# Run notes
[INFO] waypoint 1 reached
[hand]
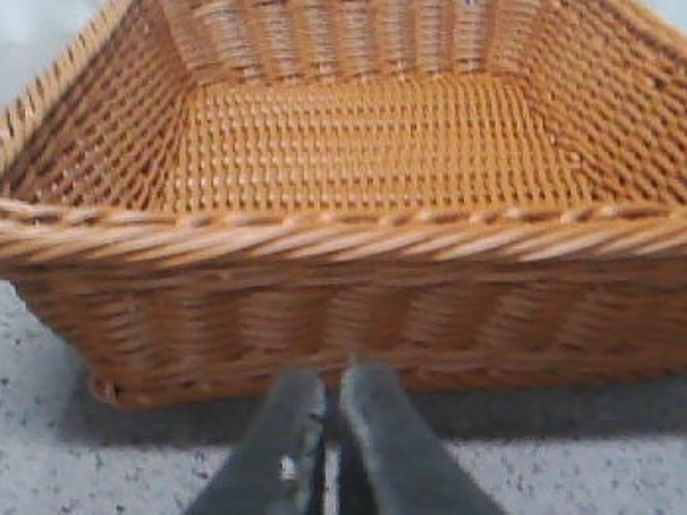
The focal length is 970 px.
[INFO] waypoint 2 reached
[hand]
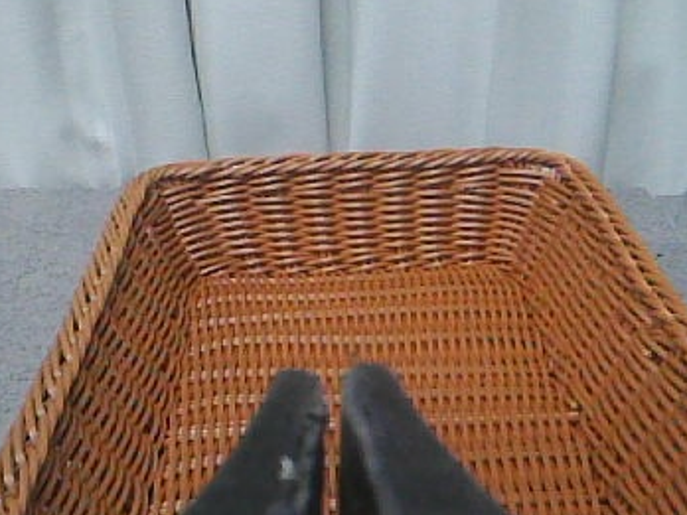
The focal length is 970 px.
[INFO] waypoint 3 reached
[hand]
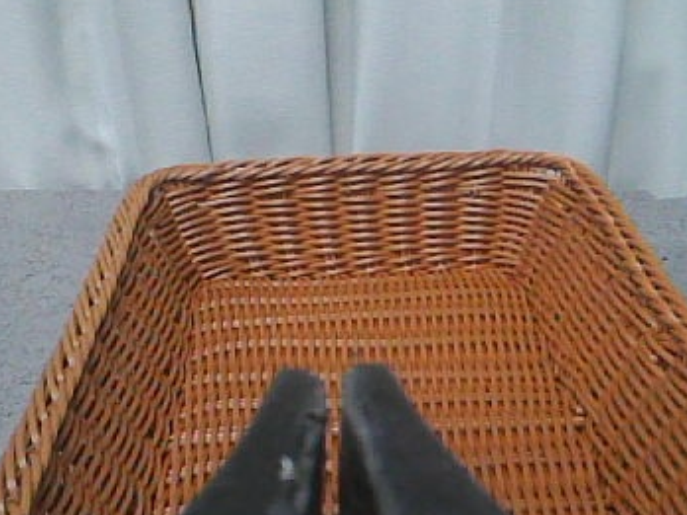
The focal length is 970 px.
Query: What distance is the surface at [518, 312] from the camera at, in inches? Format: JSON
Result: {"value_in": 18.9}
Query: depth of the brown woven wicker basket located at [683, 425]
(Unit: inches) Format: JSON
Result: {"value_in": 13.6}
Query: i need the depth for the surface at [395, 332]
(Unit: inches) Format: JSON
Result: {"value_in": 18.4}
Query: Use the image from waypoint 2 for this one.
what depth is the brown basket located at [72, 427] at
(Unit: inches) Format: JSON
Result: {"value_in": 13.3}
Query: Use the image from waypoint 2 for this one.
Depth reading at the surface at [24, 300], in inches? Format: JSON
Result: {"value_in": 20.8}
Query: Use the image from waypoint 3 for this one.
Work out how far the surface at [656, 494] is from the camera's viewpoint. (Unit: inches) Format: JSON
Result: {"value_in": 13.5}
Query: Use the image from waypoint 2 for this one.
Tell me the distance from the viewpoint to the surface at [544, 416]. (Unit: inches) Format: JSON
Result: {"value_in": 16.0}
